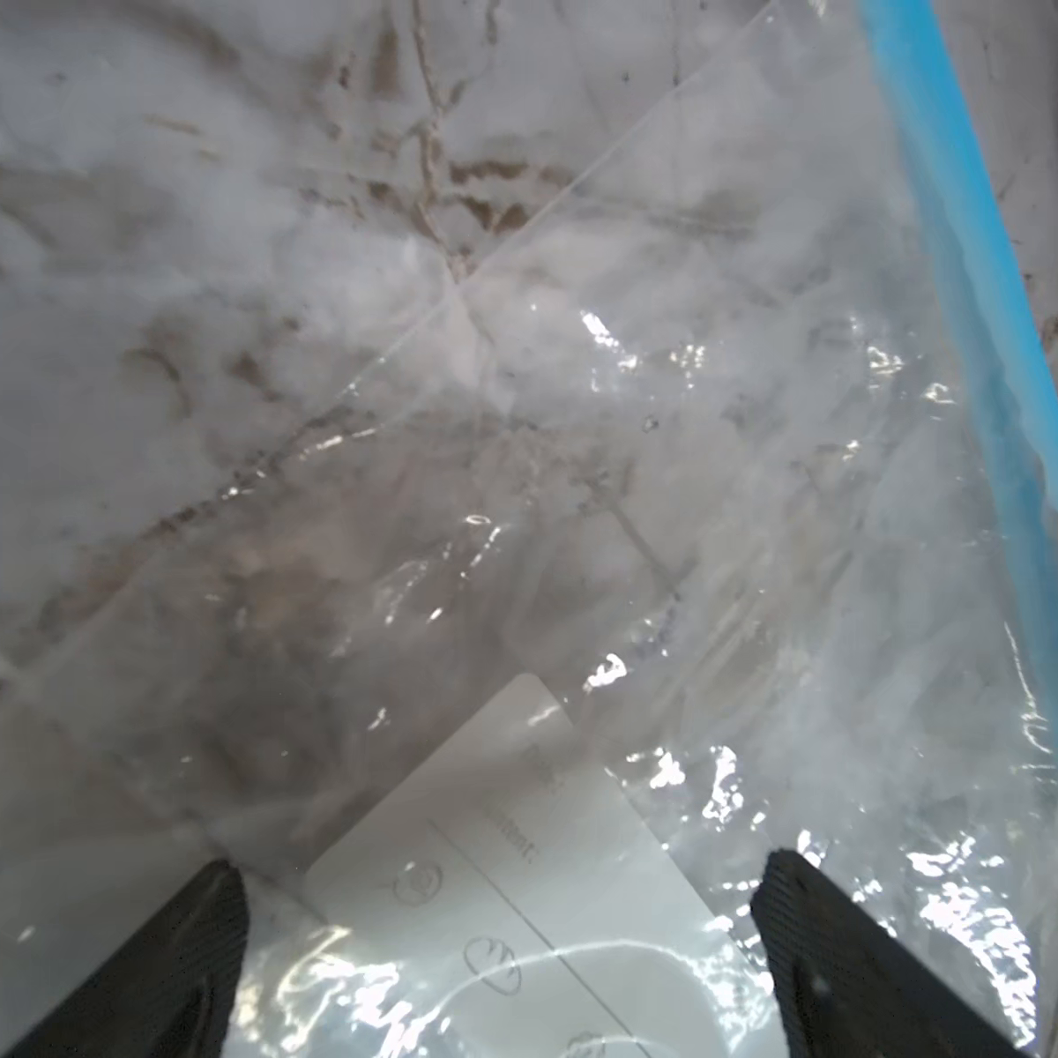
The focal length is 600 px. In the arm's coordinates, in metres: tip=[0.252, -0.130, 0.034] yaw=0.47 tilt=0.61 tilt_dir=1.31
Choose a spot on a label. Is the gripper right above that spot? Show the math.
Label: at (516, 880)
Spot straight below the gripper: (440, 831)
Offset right in the image ~ 0.017 m
Offset up in the image ~ -0.013 m
Image right, in the arm's axes = (cos(yaw), sin(yaw)) = (cos(0.47), sin(0.47)) = (0.892, 0.453)
Image up, in the arm's axes = (-sin(yaw), cos(yaw)) = (-0.453, 0.892)
Move = offset right * image right + offset up * image up = 0.017 * (0.892, 0.453) + (-0.013) * (-0.453, 0.892) = (0.021, -0.004) m
Target = tip + move = (0.252, -0.130) + (0.021, -0.004) = (0.273, -0.134) m
Distance to move = sqrt(0.021**2 + (-0.004)**2) = 0.021 m
Lined up (within 0.02 m)? 0.021 >= 0.02, so no
